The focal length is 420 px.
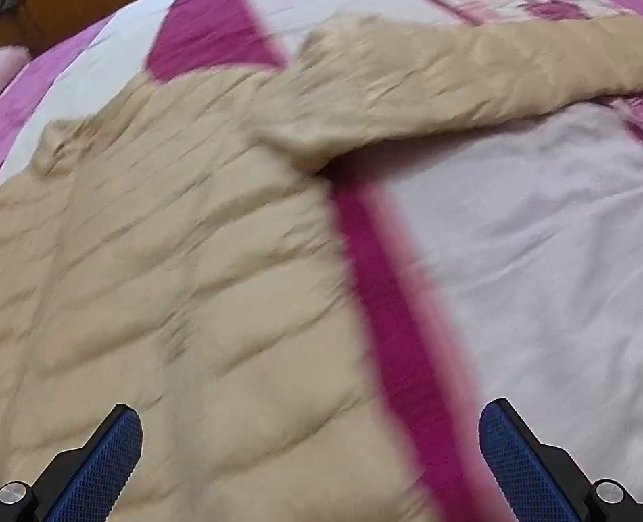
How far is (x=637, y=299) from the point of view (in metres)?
0.17

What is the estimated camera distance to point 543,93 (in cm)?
26.5

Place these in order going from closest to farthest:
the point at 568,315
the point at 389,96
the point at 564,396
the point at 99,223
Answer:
the point at 564,396
the point at 568,315
the point at 389,96
the point at 99,223

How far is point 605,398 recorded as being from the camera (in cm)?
14.0

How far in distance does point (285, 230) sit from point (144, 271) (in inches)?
3.62

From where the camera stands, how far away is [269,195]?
0.813ft

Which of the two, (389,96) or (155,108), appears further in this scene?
(155,108)

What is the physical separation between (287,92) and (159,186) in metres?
0.12

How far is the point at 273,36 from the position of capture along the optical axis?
0.47m

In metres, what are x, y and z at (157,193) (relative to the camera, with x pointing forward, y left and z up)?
(0.281, 0.119, 0.051)

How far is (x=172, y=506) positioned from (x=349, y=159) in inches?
9.24

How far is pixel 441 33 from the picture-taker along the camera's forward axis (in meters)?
0.31

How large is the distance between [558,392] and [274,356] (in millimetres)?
127

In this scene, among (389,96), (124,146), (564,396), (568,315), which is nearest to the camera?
(564,396)

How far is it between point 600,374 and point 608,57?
0.31 m

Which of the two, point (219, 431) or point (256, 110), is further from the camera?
point (256, 110)

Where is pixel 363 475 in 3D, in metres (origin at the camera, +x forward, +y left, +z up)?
(0.128, -0.015, -0.074)

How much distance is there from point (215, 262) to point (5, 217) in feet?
1.08

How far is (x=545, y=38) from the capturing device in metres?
0.30

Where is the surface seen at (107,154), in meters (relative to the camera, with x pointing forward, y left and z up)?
(0.363, 0.211, 0.110)

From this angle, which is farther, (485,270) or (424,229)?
(424,229)

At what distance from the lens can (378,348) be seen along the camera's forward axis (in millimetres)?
191

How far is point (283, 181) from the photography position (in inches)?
9.82
